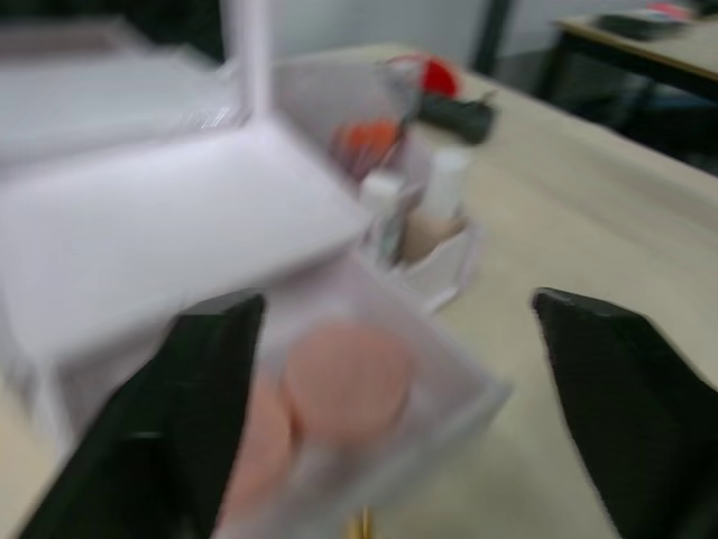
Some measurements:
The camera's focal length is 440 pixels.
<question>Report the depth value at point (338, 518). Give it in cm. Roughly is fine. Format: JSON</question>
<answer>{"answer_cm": 14}</answer>
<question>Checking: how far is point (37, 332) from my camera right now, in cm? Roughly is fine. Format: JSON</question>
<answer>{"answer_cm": 15}</answer>
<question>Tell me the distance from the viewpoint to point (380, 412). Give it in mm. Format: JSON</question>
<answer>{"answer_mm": 181}</answer>
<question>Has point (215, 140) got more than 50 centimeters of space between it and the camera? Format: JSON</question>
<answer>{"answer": false}</answer>
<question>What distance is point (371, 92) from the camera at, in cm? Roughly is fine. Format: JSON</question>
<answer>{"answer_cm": 32}</answer>
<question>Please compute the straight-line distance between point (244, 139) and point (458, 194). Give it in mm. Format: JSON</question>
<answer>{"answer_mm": 150}</answer>
